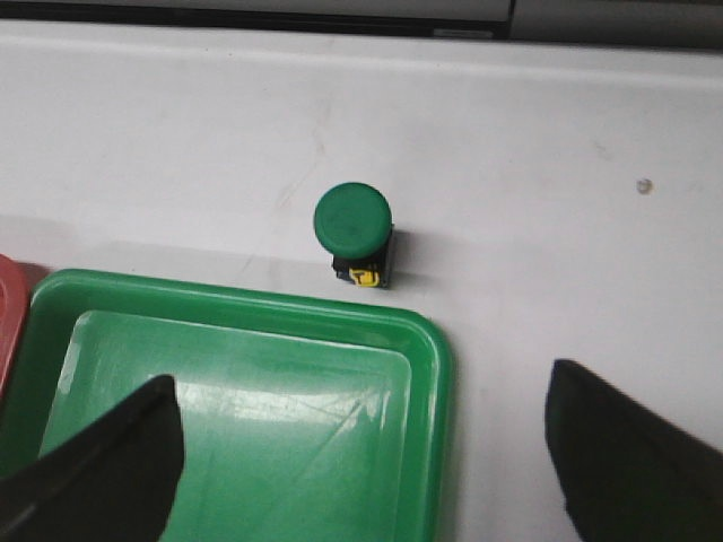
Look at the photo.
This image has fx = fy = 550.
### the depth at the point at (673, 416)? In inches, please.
Depth: 11.8 inches.

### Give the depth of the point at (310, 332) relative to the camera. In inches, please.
That's 12.8 inches.

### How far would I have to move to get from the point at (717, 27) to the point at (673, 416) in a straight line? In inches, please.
~9.2 inches

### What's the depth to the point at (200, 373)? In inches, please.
Looks like 13.0 inches.

